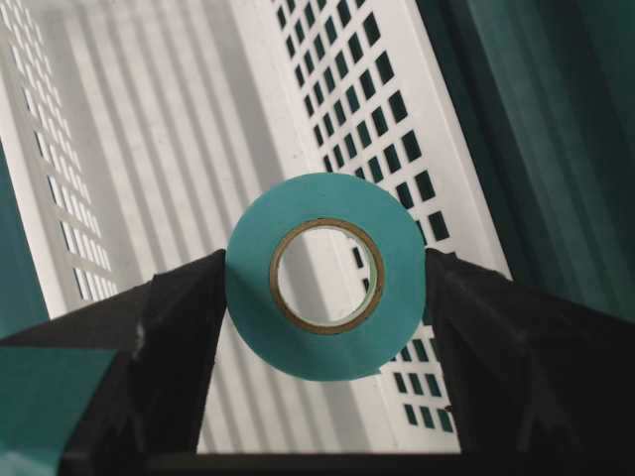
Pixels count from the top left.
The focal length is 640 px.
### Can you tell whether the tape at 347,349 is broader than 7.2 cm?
no

